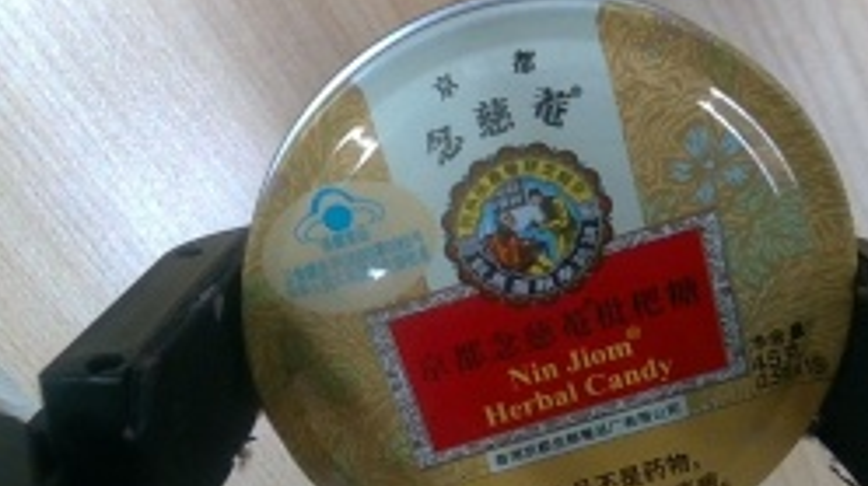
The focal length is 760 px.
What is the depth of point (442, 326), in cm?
8.2
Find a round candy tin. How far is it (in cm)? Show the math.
Pixel: (547, 270)
Endpoints: (246, 279), (848, 279)
Span in the image = 848 − 246 = 602 px
Real span ≈ 6.6 cm
Distance from the camera = focal length × real span / span in the image = 760 × 6.6 / 602 = 8.3 cm
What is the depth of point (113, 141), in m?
0.16
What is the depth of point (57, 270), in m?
0.17
